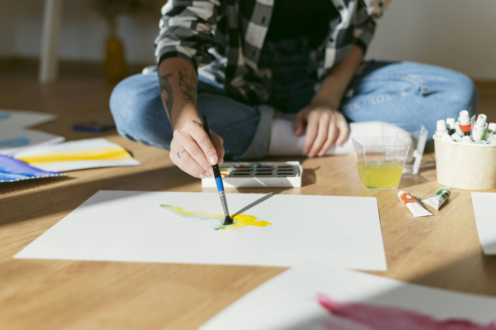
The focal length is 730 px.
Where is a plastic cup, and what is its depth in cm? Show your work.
Position in the image: (414, 142)
Edge pixels: (404, 124), (418, 173)
Size in pixels = sqrt((418 - 404)^2 + (173 - 124)^2) = 51 px
Real size: about 8.6 cm
Distance = focal length * real size / size in pixels = 730 * 8.6 / 51 = 123.1 cm
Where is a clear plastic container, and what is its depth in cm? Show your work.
Position in the image: (380, 161)
Edge pixels: (379, 136), (381, 189)
Size in pixels = sqrt((381 - 379)^2 + (189 - 136)^2) = 53 px
Real size: about 8.1 cm
Distance = focal length * real size / size in pixels = 730 * 8.1 / 53 = 111.6 cm
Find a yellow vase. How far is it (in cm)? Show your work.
Position in the image: (115, 60)
Edge pixels: (112, 35), (116, 81)
Size in pixels = sqrt((116 - 112)^2 + (81 - 35)^2) = 46 px
Real size: about 16.8 cm
Distance = focal length * real size / size in pixels = 730 * 16.8 / 46 = 266.6 cm
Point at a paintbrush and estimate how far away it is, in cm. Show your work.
Position in the image: (218, 179)
Edge pixels: (203, 115), (229, 223)
Size in pixels = sqrt((229 - 203)^2 + (223 - 115)^2) = 111 px
Real size: about 15.5 cm
Distance = focal length * real size / size in pixels = 730 * 15.5 / 111 = 101.9 cm
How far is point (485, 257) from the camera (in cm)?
92.8
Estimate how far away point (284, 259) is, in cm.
92.0
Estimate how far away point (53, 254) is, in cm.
94.3
